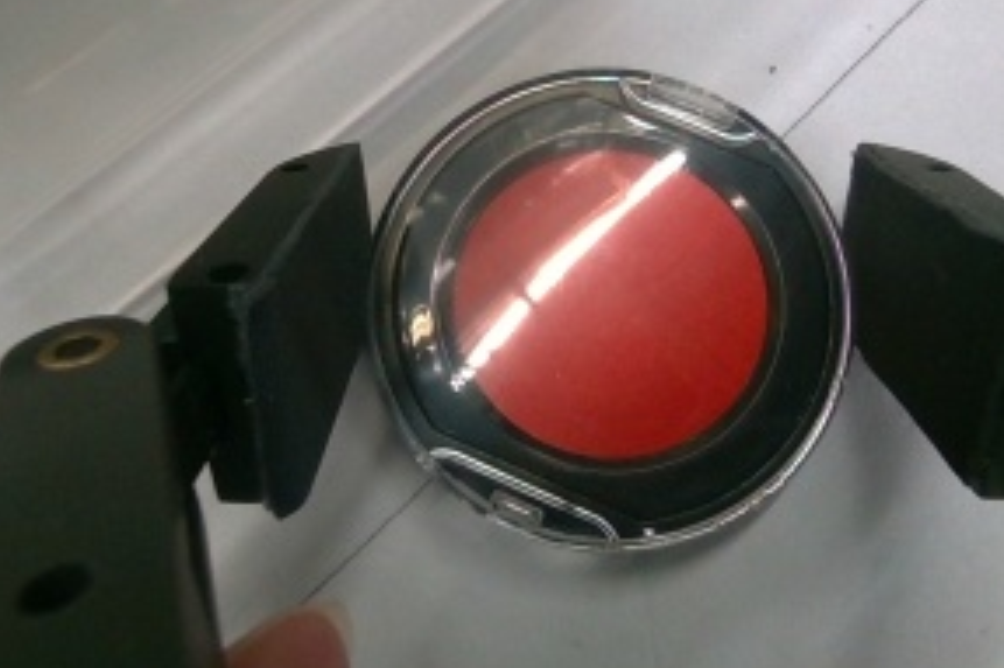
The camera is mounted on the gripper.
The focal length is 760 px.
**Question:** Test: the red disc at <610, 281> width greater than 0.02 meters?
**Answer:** yes

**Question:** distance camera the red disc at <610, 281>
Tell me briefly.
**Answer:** Roughly 0.097 meters.

